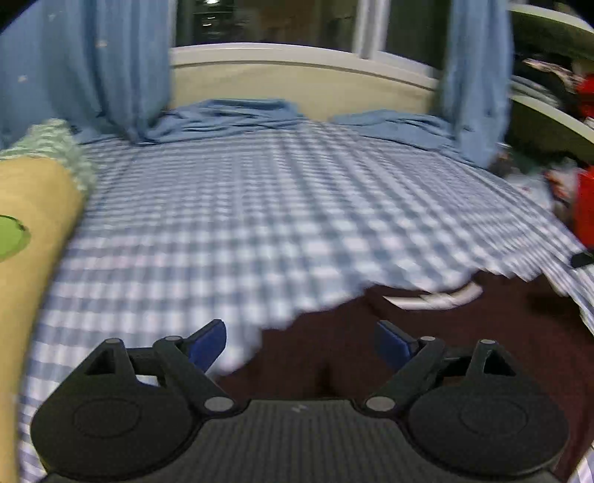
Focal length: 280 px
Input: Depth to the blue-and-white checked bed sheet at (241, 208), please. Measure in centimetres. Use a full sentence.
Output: The camera sees the blue-and-white checked bed sheet at (241, 208) at a depth of 45.9 cm.
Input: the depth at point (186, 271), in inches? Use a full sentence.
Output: The distance from the camera to point (186, 271) is 13.3 in.
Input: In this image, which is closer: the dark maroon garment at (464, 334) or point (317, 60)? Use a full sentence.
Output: In the comparison between the dark maroon garment at (464, 334) and point (317, 60), the closer to the camera is the dark maroon garment at (464, 334).
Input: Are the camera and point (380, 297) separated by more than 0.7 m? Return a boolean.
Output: False
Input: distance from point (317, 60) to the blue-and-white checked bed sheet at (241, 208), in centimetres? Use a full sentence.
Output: The Euclidean distance from point (317, 60) to the blue-and-white checked bed sheet at (241, 208) measures 81.8 cm.
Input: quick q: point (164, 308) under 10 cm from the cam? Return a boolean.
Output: False
